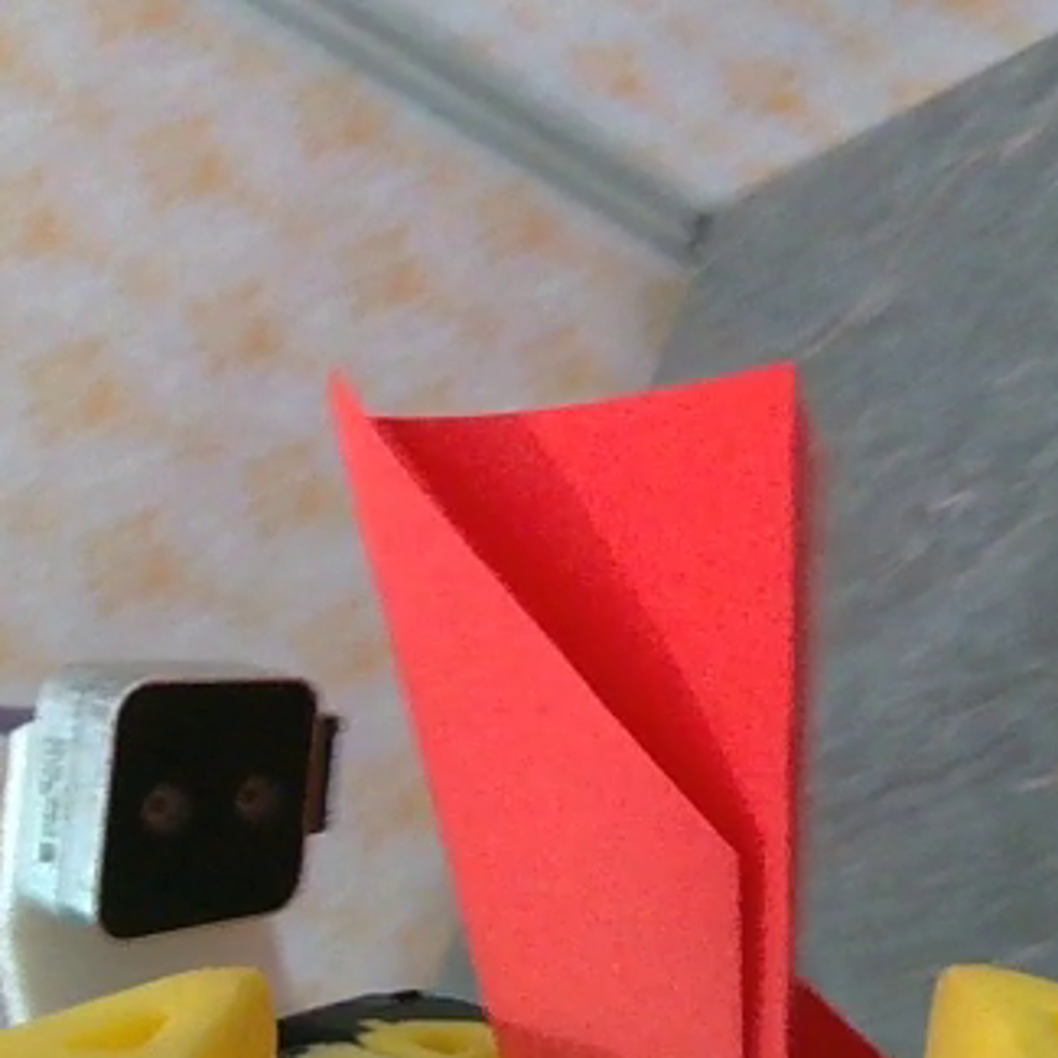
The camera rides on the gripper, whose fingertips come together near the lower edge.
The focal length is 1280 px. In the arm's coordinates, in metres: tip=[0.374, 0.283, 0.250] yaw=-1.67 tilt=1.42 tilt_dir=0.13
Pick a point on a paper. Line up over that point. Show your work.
Paper: at (590, 568)
Spot straight below the gripper: right of the picture
Offset right in the picture ~ -0.025 m
Offset up in the picture ~ 0.083 m
Picture right, in the arm's axes = (cos(yaw), sin(yaw)) = (cos(-1.67), sin(-1.67)) = (-0.099, -0.995)
Picture up, in the arm's axes = (-sin(yaw), cos(yaw)) = (0.995, -0.099)
Move = offset right * picture right + offset up * picture up = -0.025 * (-0.099, -0.995) + 0.083 * (0.995, -0.099) = (0.085, 0.017) m
Goal = tip + move = (0.374, 0.283) + (0.085, 0.017) = (0.459, 0.300) m
Distance to move = sqrt(0.085**2 + 0.017**2) = 0.087 m
Lined up to begin with (within 0.02 m)? 0.087 >= 0.02, so no
